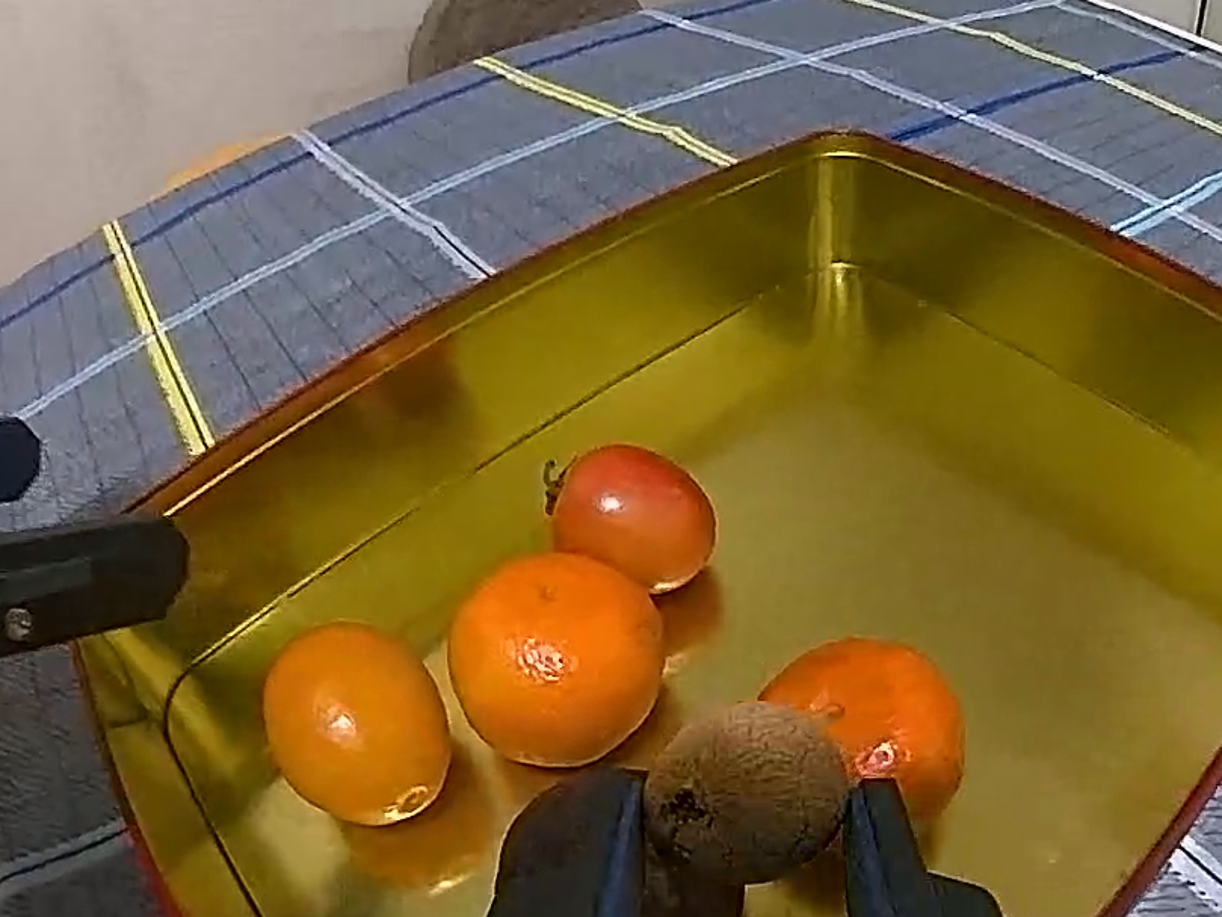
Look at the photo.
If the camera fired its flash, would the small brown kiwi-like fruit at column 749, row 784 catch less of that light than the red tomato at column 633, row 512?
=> No.
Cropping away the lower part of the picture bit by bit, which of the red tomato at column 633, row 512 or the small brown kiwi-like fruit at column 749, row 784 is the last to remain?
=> The red tomato.
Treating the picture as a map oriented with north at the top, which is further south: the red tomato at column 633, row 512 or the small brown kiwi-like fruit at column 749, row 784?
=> The small brown kiwi-like fruit.
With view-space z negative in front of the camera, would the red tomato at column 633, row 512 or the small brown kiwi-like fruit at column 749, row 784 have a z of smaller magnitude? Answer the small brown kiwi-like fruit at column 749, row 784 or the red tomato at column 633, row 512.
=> The small brown kiwi-like fruit.
